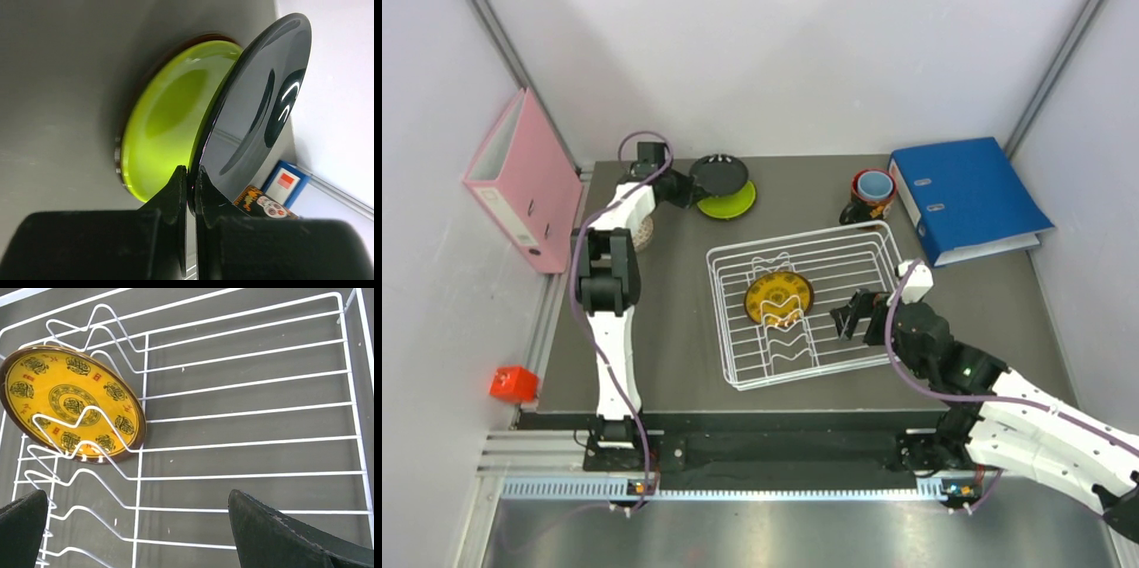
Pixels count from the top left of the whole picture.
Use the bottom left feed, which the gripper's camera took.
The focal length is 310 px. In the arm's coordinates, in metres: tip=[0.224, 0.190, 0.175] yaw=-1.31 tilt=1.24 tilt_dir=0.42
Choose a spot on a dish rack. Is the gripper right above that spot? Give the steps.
Dish rack: pixel (362, 383)
Spot straight below the gripper: (211, 527)
Offset right in the picture ≈ 0.143 m
Offset up in the picture ≈ 0.117 m
Picture right, in the arm's axes = (cos(yaw), sin(yaw)) = (cos(-1.31), sin(-1.31)) = (0.258, -0.966)
Picture up, in the arm's axes = (-sin(yaw), cos(yaw)) = (0.966, 0.258)
Move = offset right × picture right + offset up × picture up = 0.143 × (0.258, -0.966) + 0.117 × (0.966, 0.258) = (0.150, -0.108) m
Target = tip + move = (0.224, 0.190) + (0.150, -0.108) = (0.374, 0.082) m
Distance to move = √(0.150² + (-0.108)²) = 0.185 m
Lined up (within 0.02 m)? 0.185 ≥ 0.02, so no
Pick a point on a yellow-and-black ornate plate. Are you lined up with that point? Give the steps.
Yellow-and-black ornate plate: pixel (70, 401)
Spot straight below the gripper: (211, 527)
Offset right in the picture ≈ -0.114 m
Offset up in the picture ≈ 0.119 m
Picture right, in the arm's axes = (cos(yaw), sin(yaw)) = (cos(-1.31), sin(-1.31)) = (0.258, -0.966)
Picture up, in the arm's axes = (-sin(yaw), cos(yaw)) = (0.966, 0.258)
Move = offset right × picture right + offset up × picture up = -0.114 × (0.258, -0.966) + 0.119 × (0.966, 0.258) = (0.086, 0.141) m
Target = tip + move = (0.224, 0.190) + (0.086, 0.141) = (0.310, 0.331) m
Distance to move = √(0.086² + 0.141²) = 0.165 m
Lined up (within 0.02 m)? 0.165 ≥ 0.02, so no
